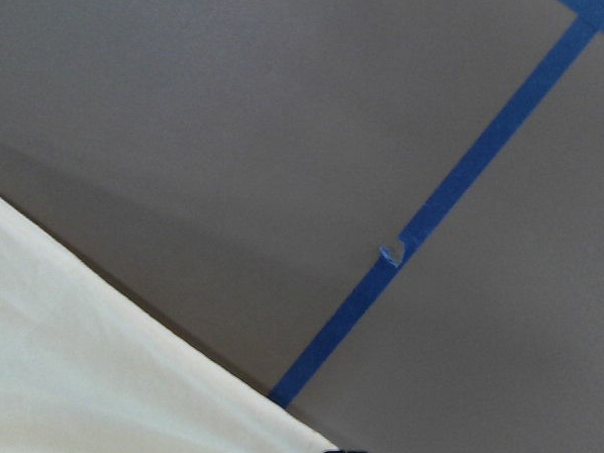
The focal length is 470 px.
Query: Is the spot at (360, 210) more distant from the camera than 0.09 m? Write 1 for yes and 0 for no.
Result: 1
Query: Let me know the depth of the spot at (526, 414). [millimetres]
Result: 195
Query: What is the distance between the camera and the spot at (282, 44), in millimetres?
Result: 204
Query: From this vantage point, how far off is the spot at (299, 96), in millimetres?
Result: 203
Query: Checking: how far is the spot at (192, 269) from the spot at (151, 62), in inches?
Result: 3.8
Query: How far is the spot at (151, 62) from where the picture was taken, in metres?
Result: 0.213
